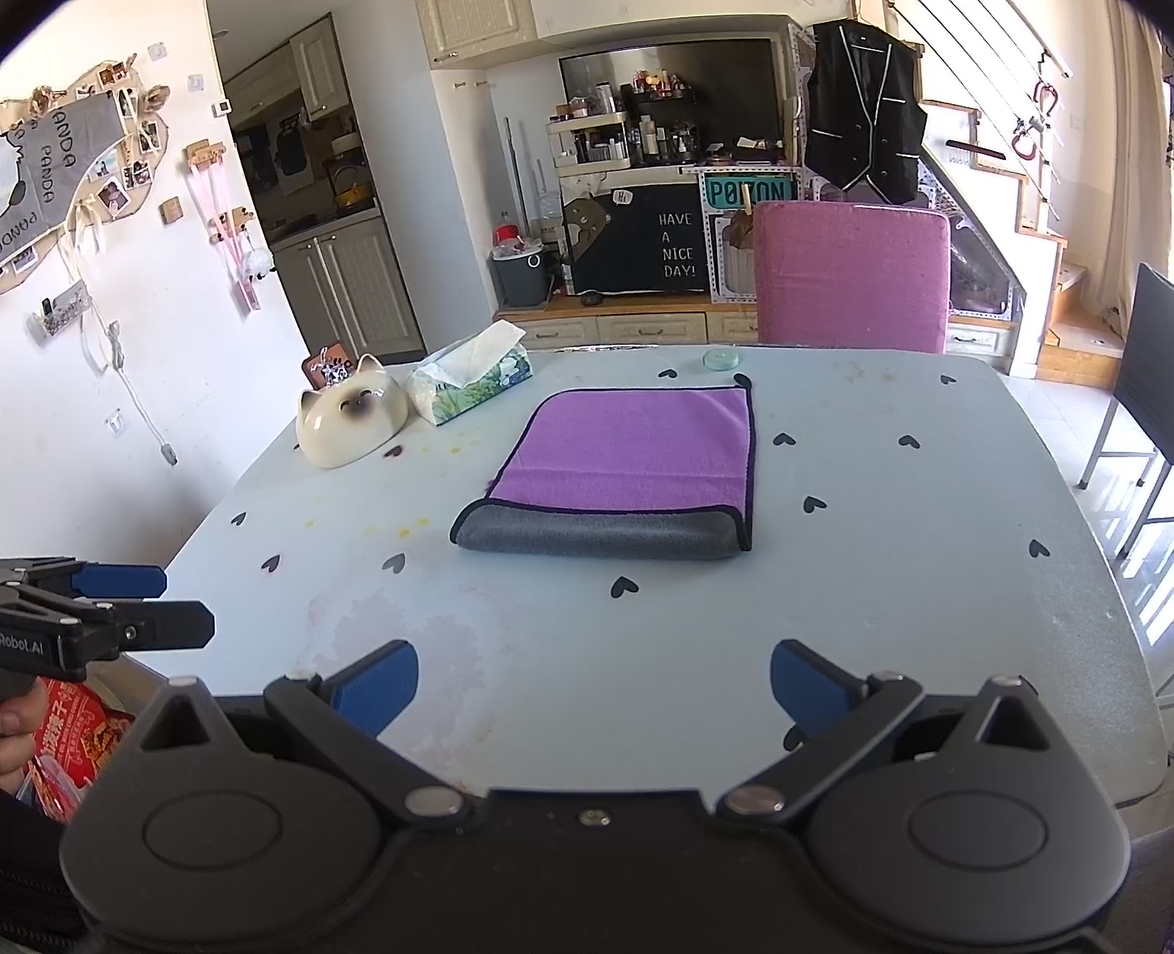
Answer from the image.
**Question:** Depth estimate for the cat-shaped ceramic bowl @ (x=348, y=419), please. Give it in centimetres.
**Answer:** 71.0 centimetres.

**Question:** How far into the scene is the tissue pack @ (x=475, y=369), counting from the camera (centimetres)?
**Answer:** 77.0 centimetres.

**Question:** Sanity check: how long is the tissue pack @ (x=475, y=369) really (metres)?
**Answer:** 0.181 metres.

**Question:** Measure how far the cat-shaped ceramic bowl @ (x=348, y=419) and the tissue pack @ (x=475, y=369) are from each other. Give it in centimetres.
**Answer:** 19.8 centimetres.

